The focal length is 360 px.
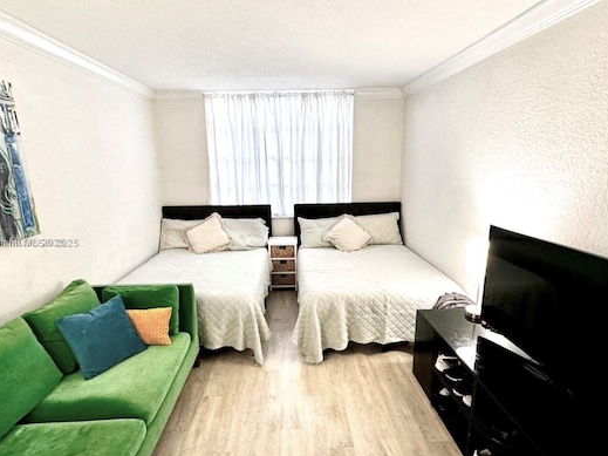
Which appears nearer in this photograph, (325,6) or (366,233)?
(325,6)

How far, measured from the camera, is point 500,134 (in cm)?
249

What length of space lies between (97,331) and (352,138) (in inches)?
138

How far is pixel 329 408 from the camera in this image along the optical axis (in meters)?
2.38

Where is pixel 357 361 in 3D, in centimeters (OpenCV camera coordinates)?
(44, 111, 293)

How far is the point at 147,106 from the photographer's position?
4199 mm

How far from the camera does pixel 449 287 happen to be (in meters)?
3.01

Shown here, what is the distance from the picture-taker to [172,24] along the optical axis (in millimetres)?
2130

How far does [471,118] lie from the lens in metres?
2.89

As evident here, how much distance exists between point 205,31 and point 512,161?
212 centimetres

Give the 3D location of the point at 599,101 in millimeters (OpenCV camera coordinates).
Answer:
(1359, -580, 1703)

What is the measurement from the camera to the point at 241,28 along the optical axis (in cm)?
224

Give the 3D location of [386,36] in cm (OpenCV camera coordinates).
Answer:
(54, -126, 243)

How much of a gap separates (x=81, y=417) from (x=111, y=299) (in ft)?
2.63

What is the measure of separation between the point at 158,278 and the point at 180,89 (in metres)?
2.26

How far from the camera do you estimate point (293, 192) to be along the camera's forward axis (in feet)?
15.2

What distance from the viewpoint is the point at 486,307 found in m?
2.12

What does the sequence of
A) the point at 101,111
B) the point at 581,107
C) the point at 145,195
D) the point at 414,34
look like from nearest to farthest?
1. the point at 581,107
2. the point at 414,34
3. the point at 101,111
4. the point at 145,195

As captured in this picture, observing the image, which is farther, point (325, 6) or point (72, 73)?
point (72, 73)

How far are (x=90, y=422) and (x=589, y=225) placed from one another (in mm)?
2577

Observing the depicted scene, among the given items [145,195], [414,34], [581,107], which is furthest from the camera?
[145,195]

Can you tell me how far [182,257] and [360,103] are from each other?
2816mm

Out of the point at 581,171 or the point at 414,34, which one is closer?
the point at 581,171
